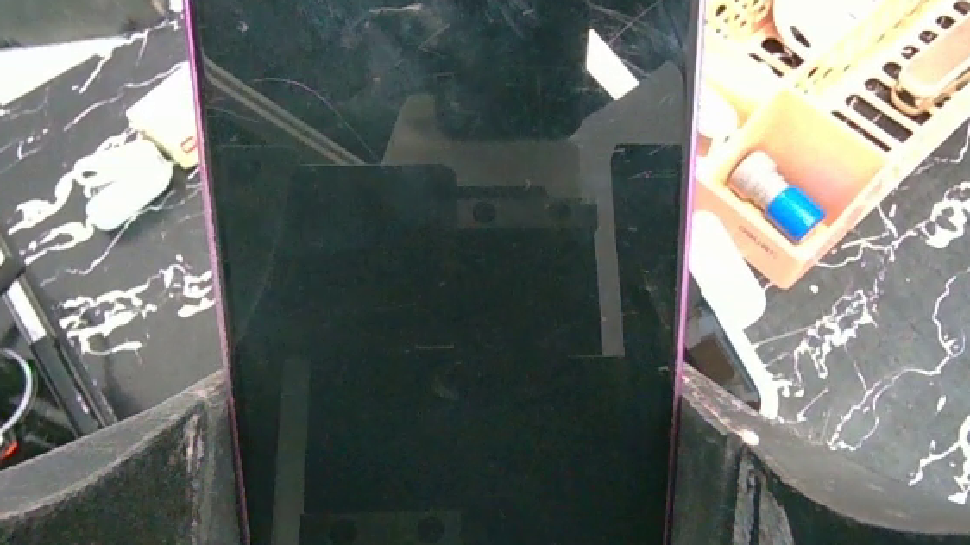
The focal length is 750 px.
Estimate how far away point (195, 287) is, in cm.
52.7
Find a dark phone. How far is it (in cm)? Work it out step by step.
Pixel: (446, 188)
Edges: (218, 273), (677, 273)
Size in pixels = 677 − 218 = 459 px
Real size ≈ 6.8 cm
Distance from the camera = focal length × real size ÷ size in pixels = 750 × 6.8 ÷ 459 = 11.1 cm
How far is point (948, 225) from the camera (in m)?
0.52
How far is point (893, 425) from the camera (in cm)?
45.5
